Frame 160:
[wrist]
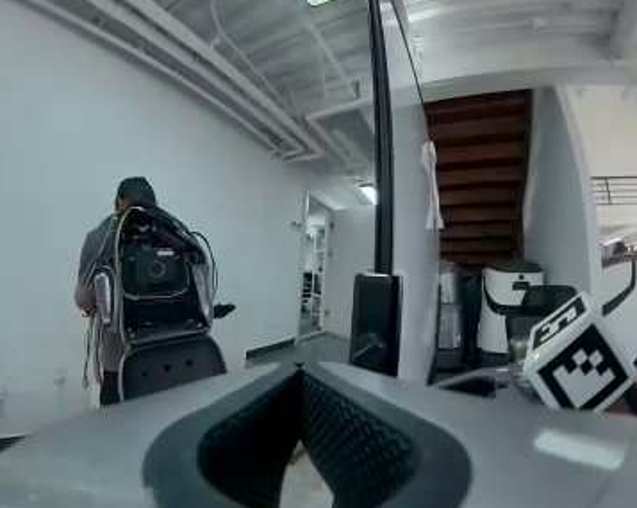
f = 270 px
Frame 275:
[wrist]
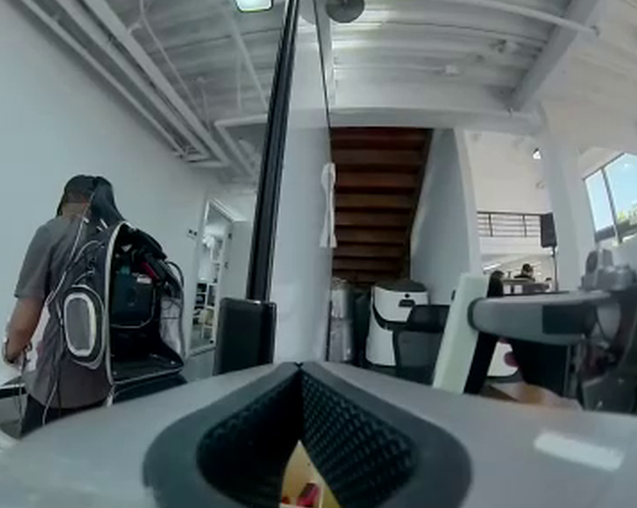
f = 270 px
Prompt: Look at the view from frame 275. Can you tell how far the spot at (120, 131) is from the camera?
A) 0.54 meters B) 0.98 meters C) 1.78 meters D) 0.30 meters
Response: C

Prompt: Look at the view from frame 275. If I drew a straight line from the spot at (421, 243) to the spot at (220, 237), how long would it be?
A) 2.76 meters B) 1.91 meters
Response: A

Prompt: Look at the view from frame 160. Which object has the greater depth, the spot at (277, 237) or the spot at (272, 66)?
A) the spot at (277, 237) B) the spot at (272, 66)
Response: A

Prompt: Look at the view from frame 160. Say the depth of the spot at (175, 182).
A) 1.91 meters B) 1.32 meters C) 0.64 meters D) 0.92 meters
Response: A

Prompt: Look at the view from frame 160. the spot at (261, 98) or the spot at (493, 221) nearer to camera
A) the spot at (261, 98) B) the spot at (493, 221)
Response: A

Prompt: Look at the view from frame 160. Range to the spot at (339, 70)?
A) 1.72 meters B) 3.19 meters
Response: A

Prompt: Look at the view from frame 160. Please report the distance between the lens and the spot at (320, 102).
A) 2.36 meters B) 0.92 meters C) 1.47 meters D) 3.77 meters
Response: A

